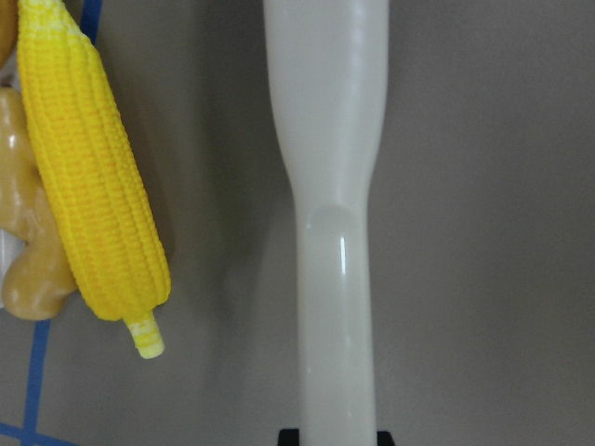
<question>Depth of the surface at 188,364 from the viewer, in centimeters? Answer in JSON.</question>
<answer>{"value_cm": 28.8}</answer>
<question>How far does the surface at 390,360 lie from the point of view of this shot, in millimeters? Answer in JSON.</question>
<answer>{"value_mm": 277}</answer>
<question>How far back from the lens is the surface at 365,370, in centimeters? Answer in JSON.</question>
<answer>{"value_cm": 12.5}</answer>
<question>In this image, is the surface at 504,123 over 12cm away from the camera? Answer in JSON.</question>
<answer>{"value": true}</answer>
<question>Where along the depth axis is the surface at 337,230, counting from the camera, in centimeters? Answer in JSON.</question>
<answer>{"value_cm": 12.8}</answer>
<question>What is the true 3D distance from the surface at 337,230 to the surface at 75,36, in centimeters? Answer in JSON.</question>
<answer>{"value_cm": 17.5}</answer>
